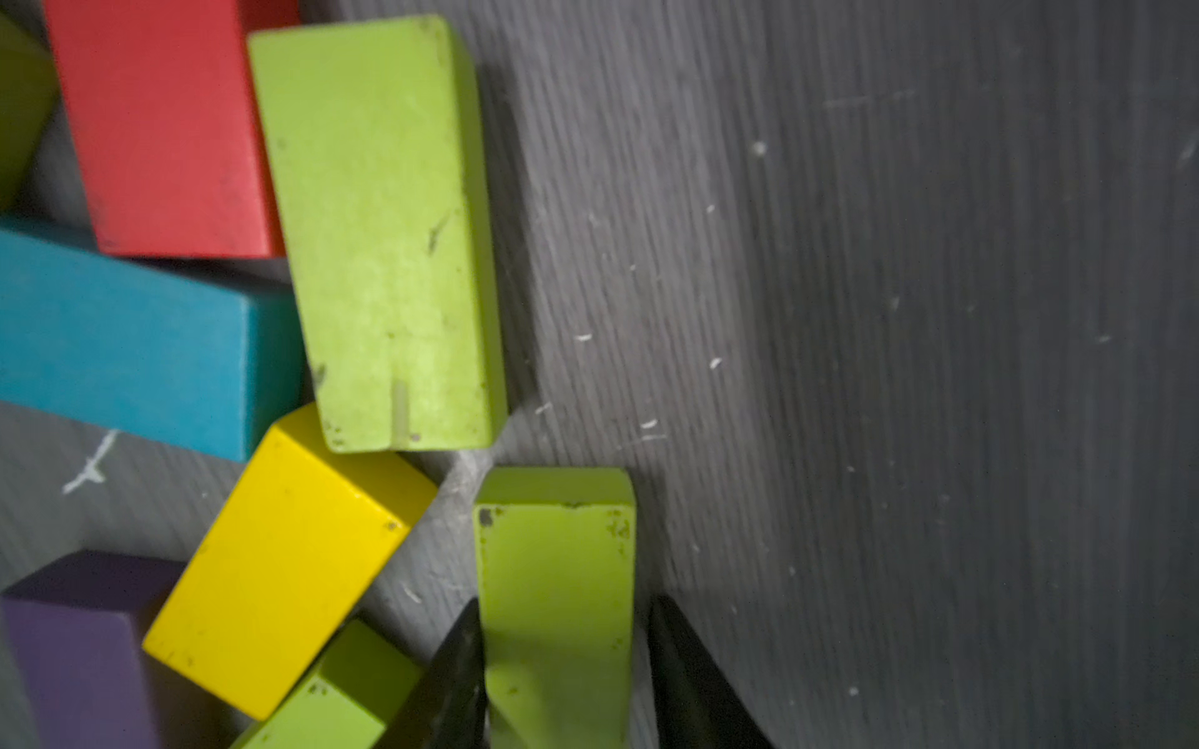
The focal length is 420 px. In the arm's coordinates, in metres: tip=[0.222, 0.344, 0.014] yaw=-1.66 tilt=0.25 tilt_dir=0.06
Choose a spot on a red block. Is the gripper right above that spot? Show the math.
Red block: at (152, 60)
Where the gripper would land: (582, 616)
Offset right in the picture ≈ -0.062 m
Offset up in the picture ≈ 0.098 m
Picture right, in the arm's axes = (cos(yaw), sin(yaw)) = (cos(-1.66), sin(-1.66)) = (-0.089, -0.996)
Picture up, in the arm's axes = (-sin(yaw), cos(yaw)) = (0.996, -0.089)
Move = offset right × picture right + offset up × picture up = -0.062 × (-0.089, -0.996) + 0.098 × (0.996, -0.089) = (0.103, 0.053) m
Goal = tip + move = (0.222, 0.344) + (0.103, 0.053) = (0.325, 0.397) m
Distance to move = √(0.103² + 0.053²) = 0.116 m
Lined up (within 0.02 m)? 0.116 ≥ 0.02, so no
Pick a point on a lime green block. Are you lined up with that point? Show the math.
Lime green block: at (368, 92)
Where the gripper would land: (582, 616)
Offset right in the picture ≈ -0.029 m
Offset up in the picture ≈ 0.094 m
Picture right, in the arm's axes = (cos(yaw), sin(yaw)) = (cos(-1.66), sin(-1.66)) = (-0.089, -0.996)
Picture up, in the arm's axes = (-sin(yaw), cos(yaw)) = (0.996, -0.089)
Move = offset right × picture right + offset up × picture up = -0.029 × (-0.089, -0.996) + 0.094 × (0.996, -0.089) = (0.096, 0.021) m
Goal = tip + move = (0.222, 0.344) + (0.096, 0.021) = (0.318, 0.365) m
Distance to move = √(0.096² + 0.021²) = 0.098 m
Lined up (within 0.02 m)? 0.098 ≥ 0.02, so no
